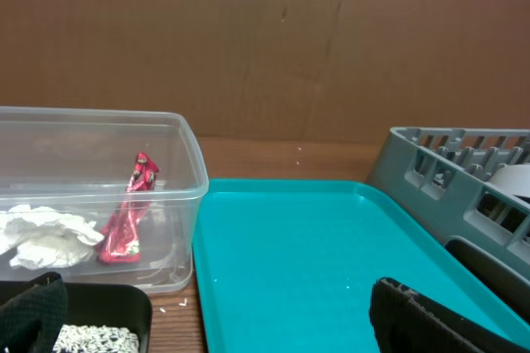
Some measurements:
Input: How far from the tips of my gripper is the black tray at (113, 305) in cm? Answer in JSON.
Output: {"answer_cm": 18.4}
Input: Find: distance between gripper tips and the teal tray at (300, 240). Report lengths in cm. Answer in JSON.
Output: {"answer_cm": 30.7}
